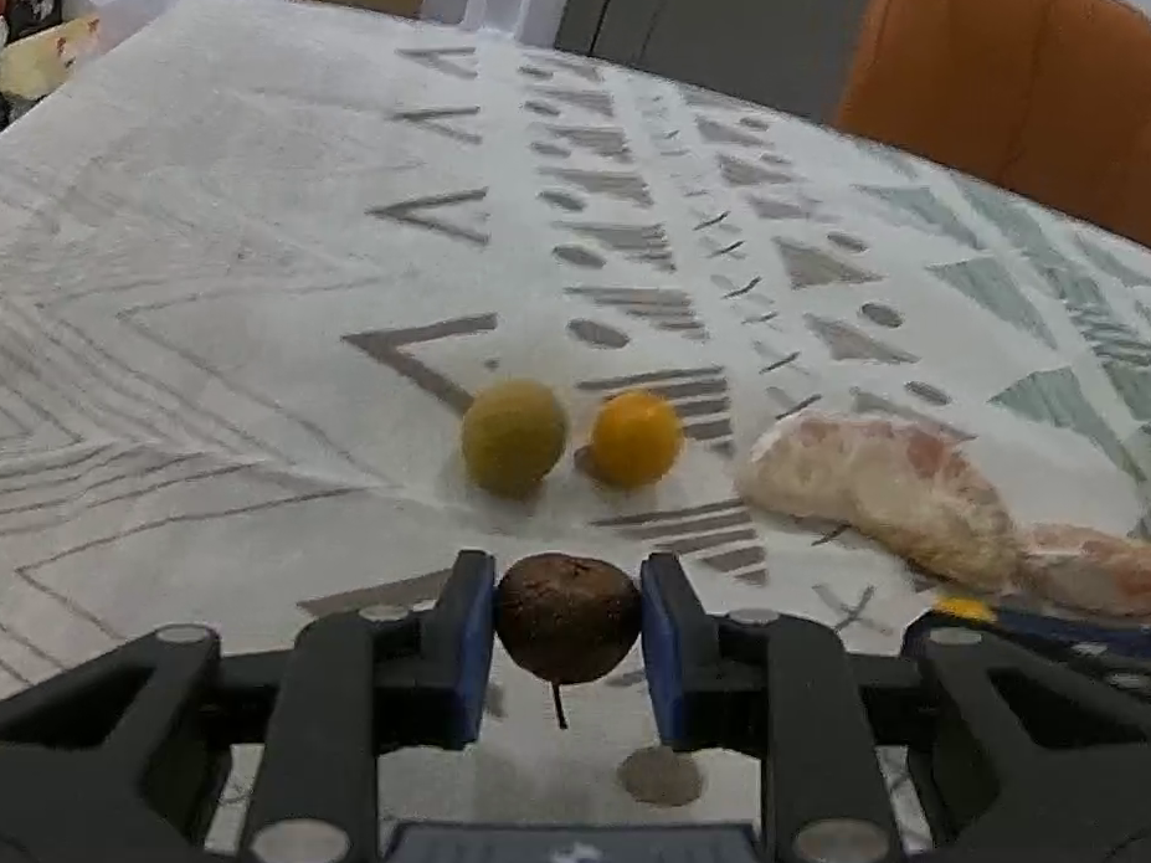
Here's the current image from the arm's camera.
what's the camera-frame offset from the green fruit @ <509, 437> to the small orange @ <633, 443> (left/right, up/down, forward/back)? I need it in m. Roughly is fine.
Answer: Right by 0.03 metres / down by 0.00 metres / forward by 0.02 metres.
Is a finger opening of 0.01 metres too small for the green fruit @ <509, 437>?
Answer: Yep.
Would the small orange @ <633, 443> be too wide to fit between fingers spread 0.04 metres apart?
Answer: Nope.
